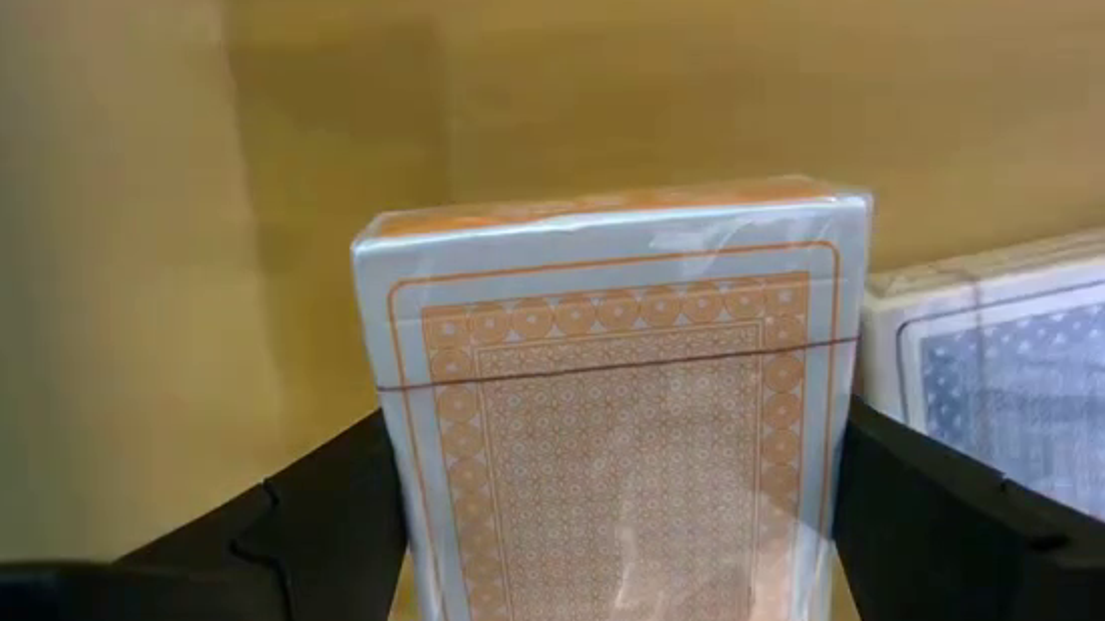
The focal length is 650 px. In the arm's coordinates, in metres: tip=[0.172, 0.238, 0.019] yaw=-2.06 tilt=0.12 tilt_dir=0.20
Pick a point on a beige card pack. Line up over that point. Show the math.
Beige card pack: at (625, 417)
Spot straight below the gripper: (608, 425)
Error right in the picture ≈ 0.002 m
Error up in the picture ≈ 0.011 m
Picture right, in the arm's axes = (cos(yaw), sin(yaw)) = (cos(-2.06), sin(-2.06)) = (-0.470, -0.883)
Picture up, in the arm's axes = (-sin(yaw), cos(yaw)) = (0.883, -0.470)
Move = error right · picture right + error up · picture up = 0.002 · (-0.470, -0.883) + 0.011 · (0.883, -0.470) = (0.009, -0.007) m
Target = tip + move = (0.172, 0.238) + (0.009, -0.007) = (0.181, 0.231) m
Length of the move = √(0.009² + (-0.007)²) = 0.011 m
Already lined up (within 0.02 m)? 0.011 < 0.02, so yes
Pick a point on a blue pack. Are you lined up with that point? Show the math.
Blue pack: at (1053, 378)
Spot straight below the gripper: (608, 425)
Error right in the picture ≈ 0.079 m
Error up in the picture ≈ 0.006 m
Picture right, in the arm's axes = (cos(yaw), sin(yaw)) = (cos(-2.06), sin(-2.06)) = (-0.470, -0.883)
Picture up, in the arm's axes = (-sin(yaw), cos(yaw)) = (0.883, -0.470)
Move = error right · picture right + error up · picture up = 0.079 · (-0.470, -0.883) + 0.006 · (0.883, -0.470) = (-0.032, -0.073) m
Target = tip + move = (0.172, 0.238) + (-0.032, -0.073) = (0.140, 0.165) m
Length of the move = √((-0.032)² + (-0.073)²) = 0.080 m
Lined up (within 0.02 m)? 0.080 ≥ 0.02, so no
